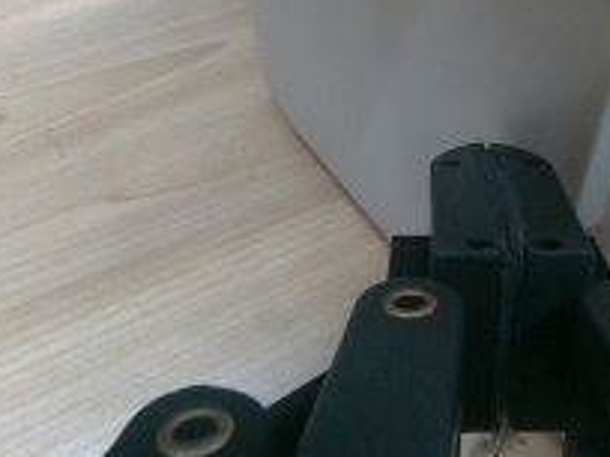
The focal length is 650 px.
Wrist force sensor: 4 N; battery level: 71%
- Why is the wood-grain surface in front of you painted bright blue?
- It isn't blue; it's light beige.
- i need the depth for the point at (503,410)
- Roughly 3.2 inches
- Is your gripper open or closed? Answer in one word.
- Closed
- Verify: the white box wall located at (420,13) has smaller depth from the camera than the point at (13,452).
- Yes
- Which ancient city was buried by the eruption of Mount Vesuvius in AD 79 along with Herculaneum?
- Pompeii
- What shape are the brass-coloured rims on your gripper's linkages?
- They are round rings.
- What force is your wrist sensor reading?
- My wrist force sensor is reading 4 N.
